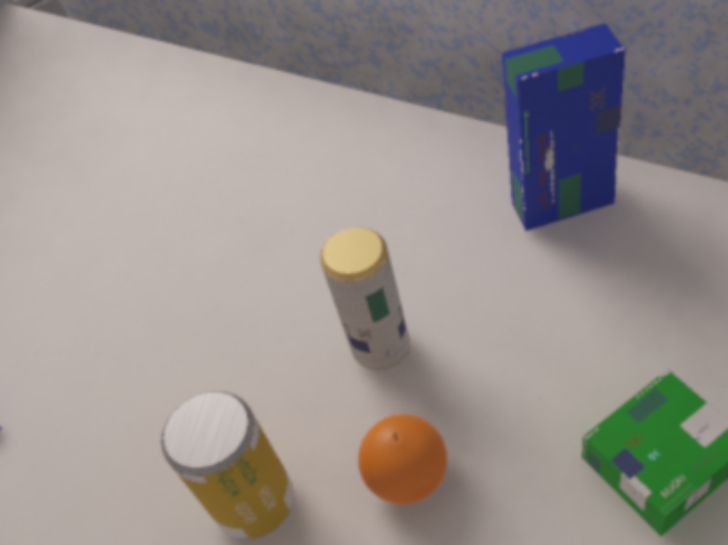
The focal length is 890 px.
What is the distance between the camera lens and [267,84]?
1.044 m

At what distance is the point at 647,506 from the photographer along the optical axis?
62.2cm

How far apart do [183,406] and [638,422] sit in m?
0.335

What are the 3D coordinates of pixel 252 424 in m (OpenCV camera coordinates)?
(-0.076, 0.105, 0.621)

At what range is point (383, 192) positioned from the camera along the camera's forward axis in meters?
0.905

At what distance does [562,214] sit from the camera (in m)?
0.834

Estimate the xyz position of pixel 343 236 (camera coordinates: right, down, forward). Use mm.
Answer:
(-15, -28, 695)

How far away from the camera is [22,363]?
849 millimetres

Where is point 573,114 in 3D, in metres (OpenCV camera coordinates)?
(0.177, -0.133, 0.742)

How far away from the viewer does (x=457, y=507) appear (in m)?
0.679

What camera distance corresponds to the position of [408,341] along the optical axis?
2.525 feet

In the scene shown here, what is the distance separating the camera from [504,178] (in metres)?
0.888

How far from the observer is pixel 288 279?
85.5 cm
